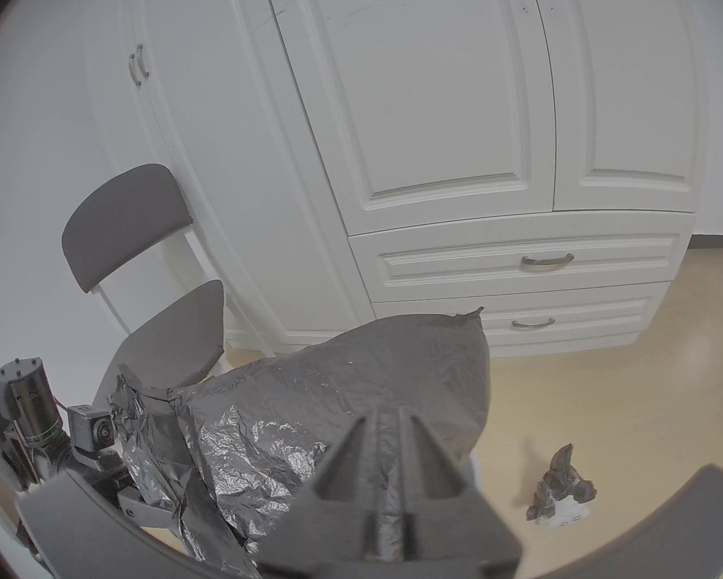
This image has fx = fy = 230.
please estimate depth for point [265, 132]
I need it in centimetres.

Somewhere near 37.3 centimetres.

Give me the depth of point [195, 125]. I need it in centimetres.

38.7 centimetres, roughly.

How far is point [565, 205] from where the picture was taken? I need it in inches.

Maybe 12.0 inches.

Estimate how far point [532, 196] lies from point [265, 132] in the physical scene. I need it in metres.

Around 0.497 metres.

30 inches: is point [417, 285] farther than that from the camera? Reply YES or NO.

NO.

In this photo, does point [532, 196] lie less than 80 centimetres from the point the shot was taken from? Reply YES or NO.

YES.

